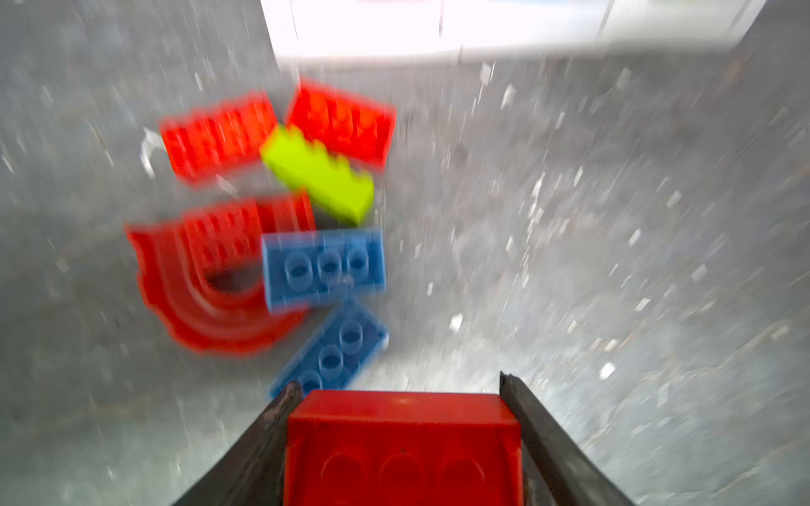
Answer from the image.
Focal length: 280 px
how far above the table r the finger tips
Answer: 8.8 cm
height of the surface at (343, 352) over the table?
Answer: 2.1 cm
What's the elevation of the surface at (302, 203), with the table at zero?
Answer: 1.7 cm
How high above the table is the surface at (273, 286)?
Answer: 4.0 cm
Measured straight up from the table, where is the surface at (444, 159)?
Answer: 0.0 cm
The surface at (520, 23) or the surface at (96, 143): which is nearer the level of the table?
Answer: The surface at (96, 143)
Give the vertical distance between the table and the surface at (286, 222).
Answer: 1.5 cm
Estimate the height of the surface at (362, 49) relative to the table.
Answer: 3.0 cm
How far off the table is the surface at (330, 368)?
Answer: 2.2 cm
